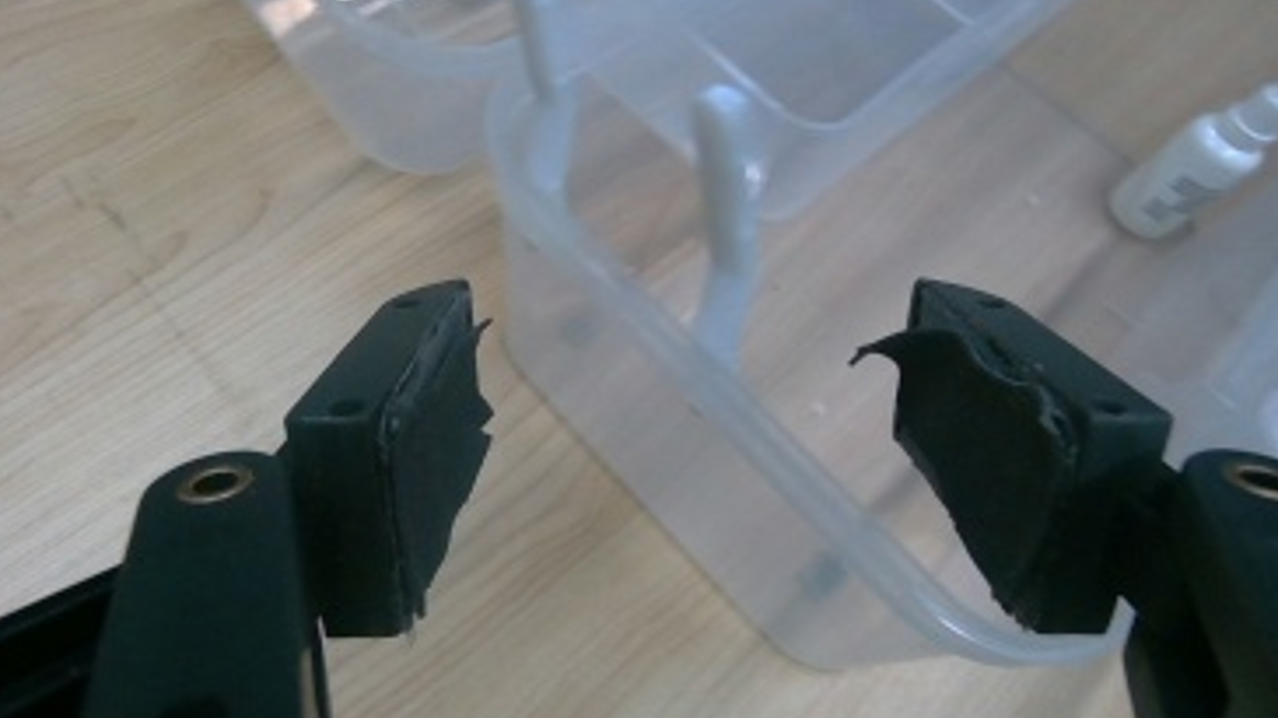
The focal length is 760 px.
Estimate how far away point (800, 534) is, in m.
0.184
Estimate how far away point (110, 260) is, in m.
0.260
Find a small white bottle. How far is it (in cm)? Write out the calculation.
Location: (1202, 152)
Edges: (1194, 118), (1242, 178)
Apparent size = √((1242 − 1194)² + (178 − 118)²) = 77 px
Physical size ≈ 3.1 cm
Distance = focal length × physical size / apparent size = 760 × 3.1 / 77 = 30.6 cm
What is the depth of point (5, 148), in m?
0.273
